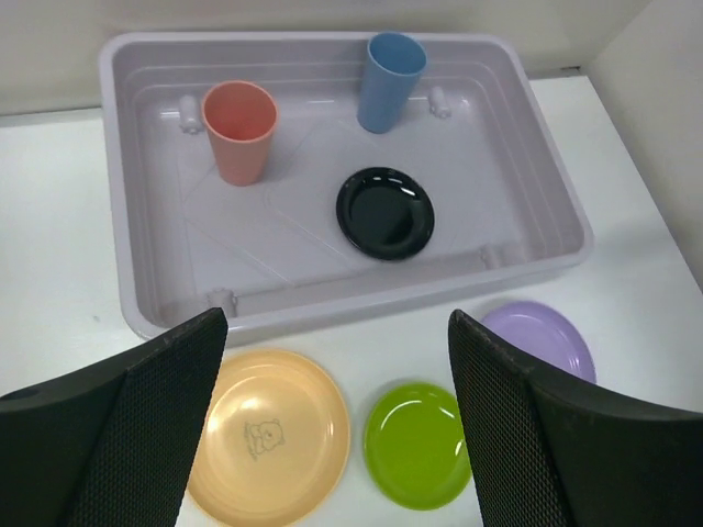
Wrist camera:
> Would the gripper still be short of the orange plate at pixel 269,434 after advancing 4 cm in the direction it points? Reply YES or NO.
YES
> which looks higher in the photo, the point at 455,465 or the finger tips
the finger tips
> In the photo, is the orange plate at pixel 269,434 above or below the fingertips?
below
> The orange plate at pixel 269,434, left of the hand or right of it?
left
